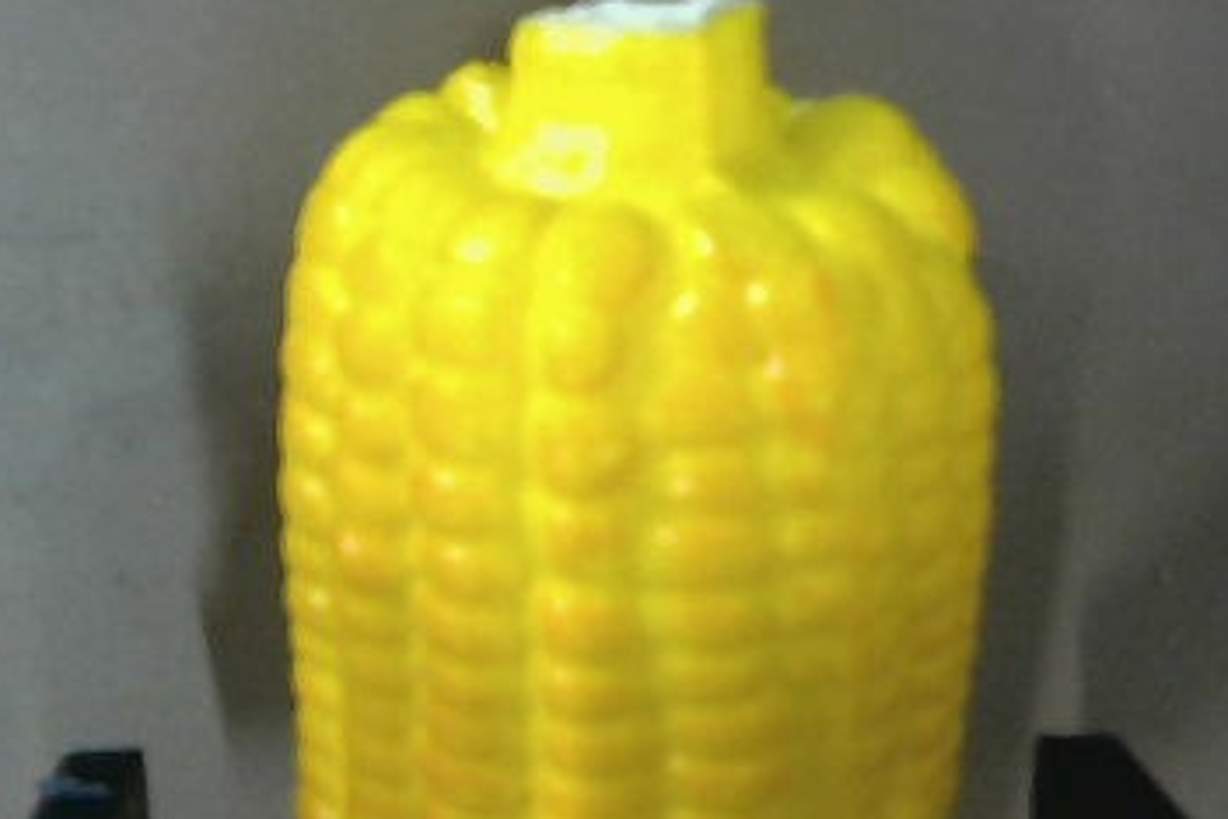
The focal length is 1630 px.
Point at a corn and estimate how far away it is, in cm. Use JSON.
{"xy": [638, 330], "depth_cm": 9.7}
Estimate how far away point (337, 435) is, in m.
0.107
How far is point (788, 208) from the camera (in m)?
0.102
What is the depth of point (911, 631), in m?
0.108
